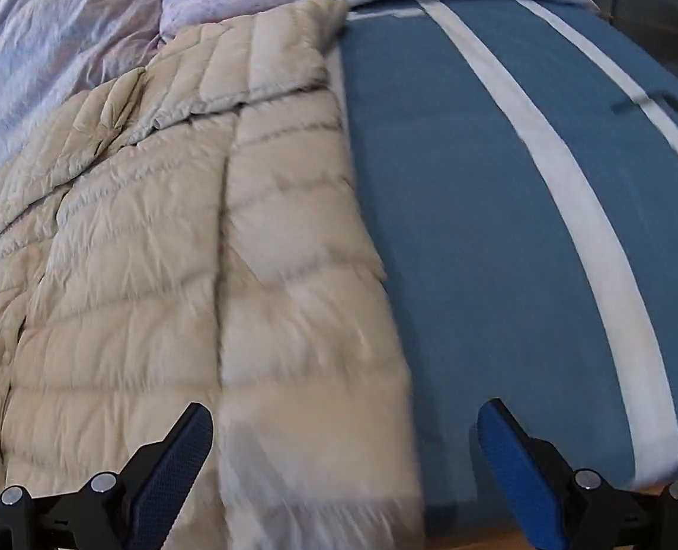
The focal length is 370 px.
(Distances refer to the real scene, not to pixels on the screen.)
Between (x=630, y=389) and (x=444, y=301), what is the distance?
99mm

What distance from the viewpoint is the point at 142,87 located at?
305 mm

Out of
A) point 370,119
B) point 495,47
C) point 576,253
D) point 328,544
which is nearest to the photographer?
point 328,544

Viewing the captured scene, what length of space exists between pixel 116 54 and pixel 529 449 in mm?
627

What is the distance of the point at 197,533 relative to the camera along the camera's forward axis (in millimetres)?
107

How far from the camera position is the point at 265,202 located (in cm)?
18.0

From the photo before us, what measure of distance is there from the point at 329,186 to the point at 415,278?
0.202 feet

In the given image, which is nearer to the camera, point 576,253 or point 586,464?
point 586,464

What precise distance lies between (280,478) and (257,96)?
235 mm

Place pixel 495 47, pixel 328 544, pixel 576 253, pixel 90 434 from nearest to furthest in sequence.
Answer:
pixel 328 544, pixel 90 434, pixel 576 253, pixel 495 47

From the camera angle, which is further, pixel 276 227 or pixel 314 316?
pixel 276 227

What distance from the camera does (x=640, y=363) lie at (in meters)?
0.120

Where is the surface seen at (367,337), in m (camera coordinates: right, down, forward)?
(0.011, 0.024, 0.136)

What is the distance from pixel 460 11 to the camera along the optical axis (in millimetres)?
312

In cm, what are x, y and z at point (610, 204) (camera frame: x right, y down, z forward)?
(15.4, -4.4, 16.3)

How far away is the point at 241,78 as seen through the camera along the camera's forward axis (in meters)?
0.237

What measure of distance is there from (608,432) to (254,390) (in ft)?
0.497

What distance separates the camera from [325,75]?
0.225m

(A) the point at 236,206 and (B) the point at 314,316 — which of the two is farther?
(A) the point at 236,206

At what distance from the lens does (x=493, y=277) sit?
16.0 cm

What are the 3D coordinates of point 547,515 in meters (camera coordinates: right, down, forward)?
(0.047, 0.053, 0.058)

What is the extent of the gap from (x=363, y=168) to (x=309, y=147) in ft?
0.113

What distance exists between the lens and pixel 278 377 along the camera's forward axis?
13.5 centimetres
